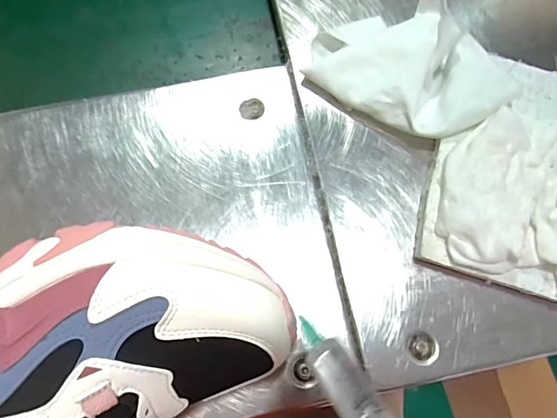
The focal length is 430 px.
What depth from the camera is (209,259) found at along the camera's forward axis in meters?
0.194

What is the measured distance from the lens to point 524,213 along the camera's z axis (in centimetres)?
25.4

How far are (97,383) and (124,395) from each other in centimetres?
1.3

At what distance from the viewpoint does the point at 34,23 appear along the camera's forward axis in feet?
1.229

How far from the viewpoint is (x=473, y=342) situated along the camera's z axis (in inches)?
10.27

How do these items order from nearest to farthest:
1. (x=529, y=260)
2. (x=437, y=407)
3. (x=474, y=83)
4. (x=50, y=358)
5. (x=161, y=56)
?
(x=50, y=358)
(x=529, y=260)
(x=474, y=83)
(x=161, y=56)
(x=437, y=407)

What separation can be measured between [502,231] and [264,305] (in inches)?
5.86

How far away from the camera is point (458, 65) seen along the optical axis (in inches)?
11.45

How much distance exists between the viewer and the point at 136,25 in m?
0.373

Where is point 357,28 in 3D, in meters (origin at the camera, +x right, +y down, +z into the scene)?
(0.058, -0.132, 0.308)

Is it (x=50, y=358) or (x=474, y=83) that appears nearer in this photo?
(x=50, y=358)

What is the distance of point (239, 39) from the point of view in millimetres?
370

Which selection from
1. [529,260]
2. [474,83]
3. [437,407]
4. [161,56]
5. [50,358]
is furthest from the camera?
[437,407]

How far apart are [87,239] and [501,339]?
243mm

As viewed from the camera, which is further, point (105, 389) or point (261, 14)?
point (261, 14)

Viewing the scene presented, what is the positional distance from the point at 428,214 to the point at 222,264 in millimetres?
142

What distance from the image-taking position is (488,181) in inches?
10.13

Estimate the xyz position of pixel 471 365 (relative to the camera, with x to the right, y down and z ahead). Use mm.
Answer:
(116, 94, 256)

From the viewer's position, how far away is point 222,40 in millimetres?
369

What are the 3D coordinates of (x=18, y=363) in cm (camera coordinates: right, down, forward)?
(-10.2, 6.1, 17.1)

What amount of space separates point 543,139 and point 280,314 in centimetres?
20.2

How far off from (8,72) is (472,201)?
1.234 feet
